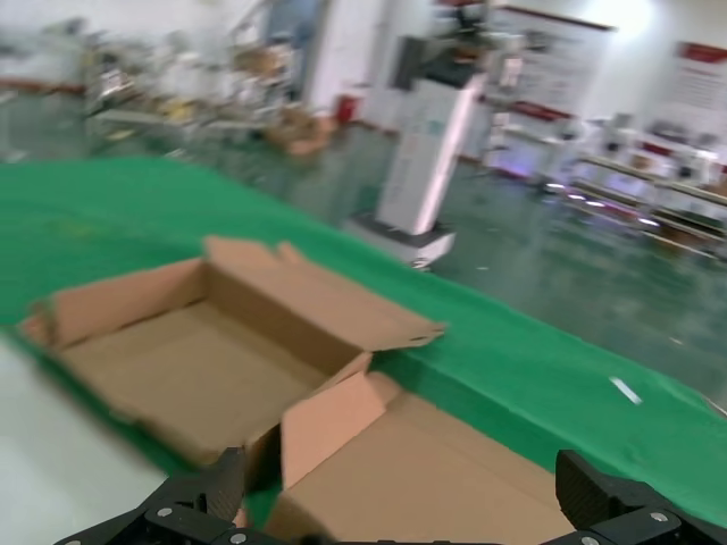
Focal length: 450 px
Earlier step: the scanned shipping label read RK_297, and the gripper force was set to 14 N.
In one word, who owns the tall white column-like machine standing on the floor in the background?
Unknown

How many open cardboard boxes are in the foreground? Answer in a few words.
Two boxes

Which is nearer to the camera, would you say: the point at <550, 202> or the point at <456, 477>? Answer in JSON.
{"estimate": "point at <456, 477>"}

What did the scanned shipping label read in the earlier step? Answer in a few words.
RK_297

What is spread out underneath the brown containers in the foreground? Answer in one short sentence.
It is a green cloth.

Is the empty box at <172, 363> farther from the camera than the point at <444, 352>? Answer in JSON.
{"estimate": false}

